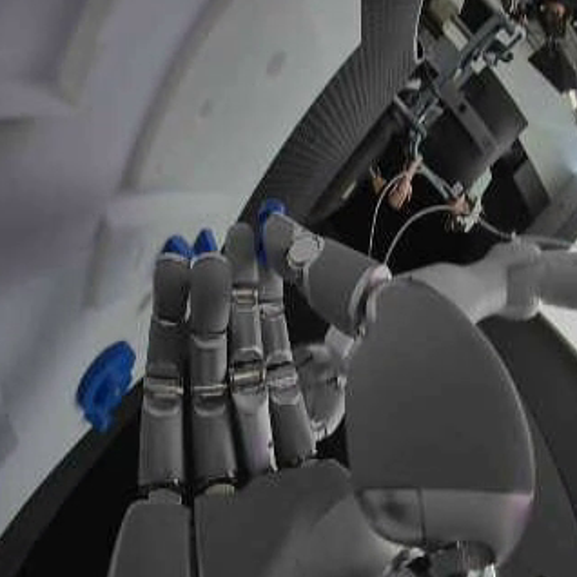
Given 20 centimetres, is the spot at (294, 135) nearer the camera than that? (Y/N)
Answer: N.
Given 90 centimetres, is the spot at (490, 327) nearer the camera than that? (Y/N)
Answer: N.
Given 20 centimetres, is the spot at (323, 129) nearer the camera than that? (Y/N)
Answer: N.
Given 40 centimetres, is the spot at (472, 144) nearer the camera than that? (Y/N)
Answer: N.
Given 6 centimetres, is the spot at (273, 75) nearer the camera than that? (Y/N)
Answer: N.
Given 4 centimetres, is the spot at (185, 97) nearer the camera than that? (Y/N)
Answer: N.
